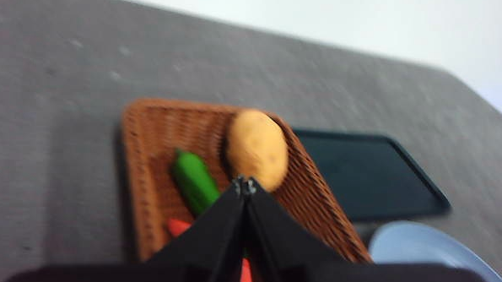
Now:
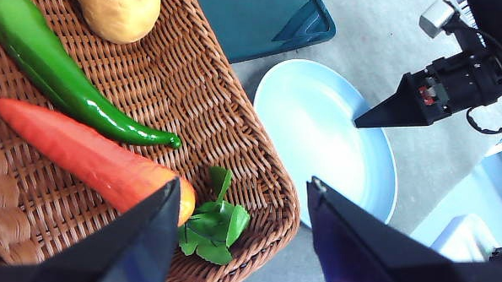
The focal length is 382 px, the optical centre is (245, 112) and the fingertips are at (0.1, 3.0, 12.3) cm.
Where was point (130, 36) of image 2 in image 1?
[265, 187]
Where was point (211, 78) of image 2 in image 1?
[326, 221]
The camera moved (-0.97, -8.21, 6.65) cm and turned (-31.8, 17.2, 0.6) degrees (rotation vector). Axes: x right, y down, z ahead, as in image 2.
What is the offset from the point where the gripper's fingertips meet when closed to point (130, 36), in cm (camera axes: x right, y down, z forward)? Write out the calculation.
Same point in image 1: (265, 187)
Lens distortion: small
With the camera's turn undone = (265, 187) rotated by (31.8, -17.2, -0.6) degrees = (143, -35)
Shift in y = -35 - 36 = -71 px
Pixels from centre = -35 - 112 = -147 px
Depth = (focal length · move down - pixels from centre · move ahead) / shift = (382 · (-8.21) - (-147) · 6.65) / (-71) = (-3136.22 - (-977.55)) / (-71) = -2158.67 / (-71) = 30.4 cm
Right of the camera = (x - centre x) · depth / focal length = (130 - 245) · 30.4 / 382 = -9.2 cm
Down from the camera = (y - centre y) · depth / focal length = (36 - 112) · 30.4 / 382 = -6.0 cm
Offset = (right, down, depth) - fingertips = (-9.2, -6.0, 30.4) - (0.1, 3.0, 12.3) = (-9.3, -9.0, 18.1) cm
If I closed now, would that point be between the fingertips? no
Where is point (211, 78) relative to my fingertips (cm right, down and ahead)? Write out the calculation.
Same point in image 1: (326, 221)
Lens distortion: small
With the camera's turn undone = (326, 221) rotated by (31.8, -17.2, -0.6) degrees = (207, 1)
Shift in y = 1 - 78 = -77 px
Pixels from centre = 1 - 112 = -111 px
Depth = (focal length · move down - pixels from centre · move ahead) / shift = (382 · (-8.21) - (-111) · 6.65) / (-77) = (-3136.22 - (-738.15)) / (-77) = -2398.07 / (-77) = 31.1 cm
Right of the camera = (x - centre x) · depth / focal length = (211 - 245) · 31.1 / 382 = -2.8 cm
Down from the camera = (y - centre y) · depth / focal length = (78 - 112) · 31.1 / 382 = -2.8 cm
Offset = (right, down, depth) - fingertips = (-2.8, -2.8, 31.1) - (0.1, 3.0, 12.3) = (-2.9, -5.8, 18.8) cm
If I closed now, would that point be between the fingertips? no
